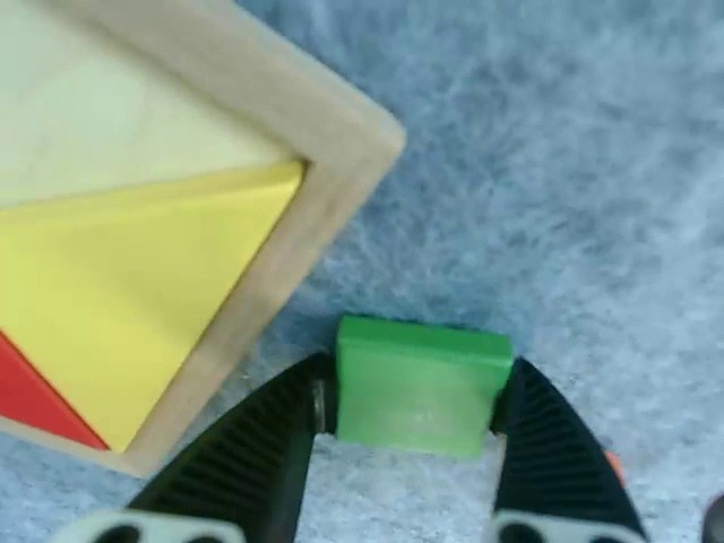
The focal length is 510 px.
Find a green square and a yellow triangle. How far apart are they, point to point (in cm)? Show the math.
Green square: at (421, 385), depth ≈ 10.4 cm
Yellow triangle: at (117, 277), depth ≈ 9.2 cm
Offset across the image ≈ 6.0 cm
Depth offset = 10.4 - 9.2 = 1.2 cm
Total distance = sqrt(offset across the image^2 + depth offset^2) = sqrt(6.0^2 + 1.2^2) = 6.1 cm
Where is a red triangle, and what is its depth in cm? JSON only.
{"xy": [31, 402], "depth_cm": 11.9}
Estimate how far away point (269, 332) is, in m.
0.11
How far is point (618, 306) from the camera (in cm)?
9.8
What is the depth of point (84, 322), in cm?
10.0
